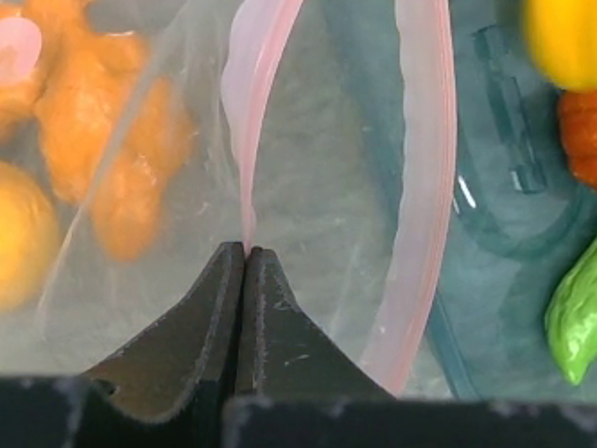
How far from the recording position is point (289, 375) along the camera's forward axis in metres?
0.083

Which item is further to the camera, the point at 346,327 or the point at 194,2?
the point at 346,327

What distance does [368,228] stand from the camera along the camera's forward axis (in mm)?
399

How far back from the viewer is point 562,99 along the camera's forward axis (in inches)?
16.56

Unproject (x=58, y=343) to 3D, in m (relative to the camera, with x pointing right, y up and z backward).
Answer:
(-0.114, -0.056, -0.333)

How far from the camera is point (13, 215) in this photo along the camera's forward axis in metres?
0.285

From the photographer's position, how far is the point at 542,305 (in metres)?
0.441

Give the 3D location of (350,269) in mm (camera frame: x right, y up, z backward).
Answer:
(29, -25, -397)

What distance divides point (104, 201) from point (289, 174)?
11.2cm

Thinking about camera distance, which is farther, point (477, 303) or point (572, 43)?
point (477, 303)

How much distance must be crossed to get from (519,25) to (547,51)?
202 mm

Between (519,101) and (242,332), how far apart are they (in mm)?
372

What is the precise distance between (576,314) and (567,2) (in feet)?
0.737

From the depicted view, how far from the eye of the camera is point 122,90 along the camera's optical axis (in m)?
0.310

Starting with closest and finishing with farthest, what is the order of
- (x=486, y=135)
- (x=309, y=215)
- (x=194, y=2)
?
(x=194, y=2) → (x=309, y=215) → (x=486, y=135)

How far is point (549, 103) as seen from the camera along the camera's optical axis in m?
0.439

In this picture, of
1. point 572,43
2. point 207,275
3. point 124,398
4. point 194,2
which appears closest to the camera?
point 124,398

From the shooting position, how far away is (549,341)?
417 millimetres

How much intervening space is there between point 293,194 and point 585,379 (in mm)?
230

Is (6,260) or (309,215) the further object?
(309,215)

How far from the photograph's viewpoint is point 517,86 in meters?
0.431

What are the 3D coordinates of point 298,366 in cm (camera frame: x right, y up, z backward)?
(0.0, -1.7, -8.5)

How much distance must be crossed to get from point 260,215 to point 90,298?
3.89 inches
